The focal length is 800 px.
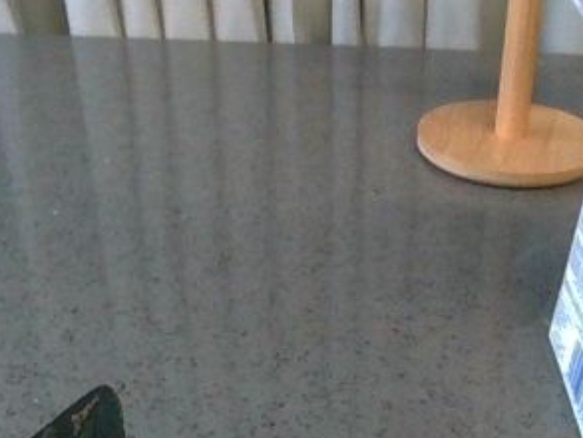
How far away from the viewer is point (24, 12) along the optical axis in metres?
0.806

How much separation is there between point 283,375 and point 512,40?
0.279 metres

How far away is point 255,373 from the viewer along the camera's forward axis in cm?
33.7

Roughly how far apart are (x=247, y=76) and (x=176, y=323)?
36.0 centimetres

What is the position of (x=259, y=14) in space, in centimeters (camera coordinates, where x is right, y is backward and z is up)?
(-2.9, -75.8, 19.2)

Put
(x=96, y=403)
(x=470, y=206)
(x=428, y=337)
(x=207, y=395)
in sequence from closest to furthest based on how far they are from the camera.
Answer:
(x=96, y=403) → (x=207, y=395) → (x=428, y=337) → (x=470, y=206)

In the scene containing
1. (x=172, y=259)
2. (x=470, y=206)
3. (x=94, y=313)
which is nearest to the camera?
(x=94, y=313)

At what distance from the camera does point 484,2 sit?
2.372ft

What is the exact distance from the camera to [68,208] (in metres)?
0.476

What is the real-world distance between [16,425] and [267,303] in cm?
12.2

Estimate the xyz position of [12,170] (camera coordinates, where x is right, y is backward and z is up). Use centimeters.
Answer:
(-17.5, -52.4, 3.1)

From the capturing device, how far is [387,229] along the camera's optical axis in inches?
17.45

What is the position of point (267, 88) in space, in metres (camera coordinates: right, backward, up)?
(-0.018, -0.661, 0.107)

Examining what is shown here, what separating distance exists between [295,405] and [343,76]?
0.420 meters

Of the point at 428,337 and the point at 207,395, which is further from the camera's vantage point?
the point at 428,337

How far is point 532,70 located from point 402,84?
0.172 metres

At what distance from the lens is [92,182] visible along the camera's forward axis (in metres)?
0.507

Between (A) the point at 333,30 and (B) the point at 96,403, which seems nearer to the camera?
(B) the point at 96,403

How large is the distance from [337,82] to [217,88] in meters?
0.099

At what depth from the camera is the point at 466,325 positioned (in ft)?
1.186

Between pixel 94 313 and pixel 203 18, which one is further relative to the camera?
pixel 203 18

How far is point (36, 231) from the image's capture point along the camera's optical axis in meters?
0.450

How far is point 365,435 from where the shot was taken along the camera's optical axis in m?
0.301
